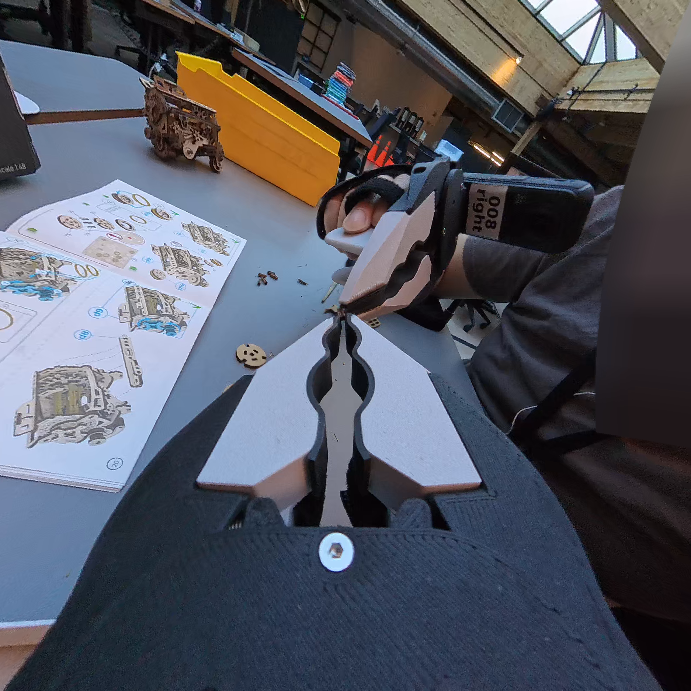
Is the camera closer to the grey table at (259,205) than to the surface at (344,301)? No
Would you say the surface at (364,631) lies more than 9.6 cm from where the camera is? No
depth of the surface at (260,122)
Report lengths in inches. Somewhere near 19.6 in.
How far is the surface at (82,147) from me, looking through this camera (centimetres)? 33.2 cm from the camera.
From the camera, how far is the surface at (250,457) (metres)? Somewhere near 0.070 m.
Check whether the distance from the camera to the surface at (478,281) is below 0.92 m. Yes
